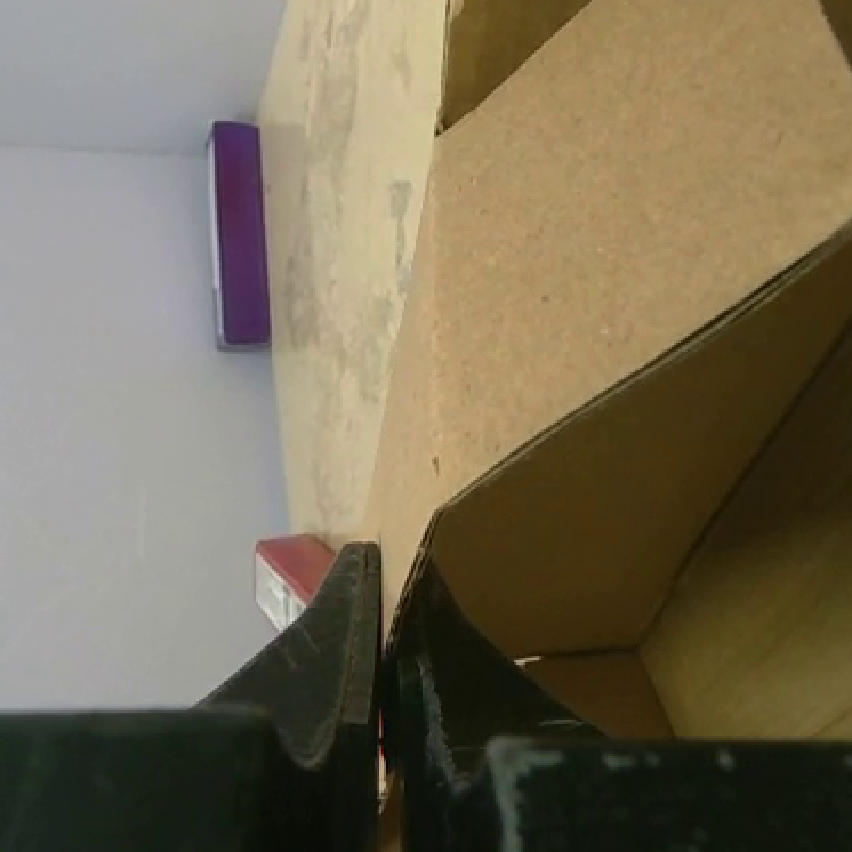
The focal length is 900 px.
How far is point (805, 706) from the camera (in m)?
0.19
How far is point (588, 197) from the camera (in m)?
0.09
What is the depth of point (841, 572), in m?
0.18
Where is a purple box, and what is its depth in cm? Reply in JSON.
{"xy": [234, 147], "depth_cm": 75.3}
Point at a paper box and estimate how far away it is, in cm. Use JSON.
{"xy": [748, 432], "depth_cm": 19.6}
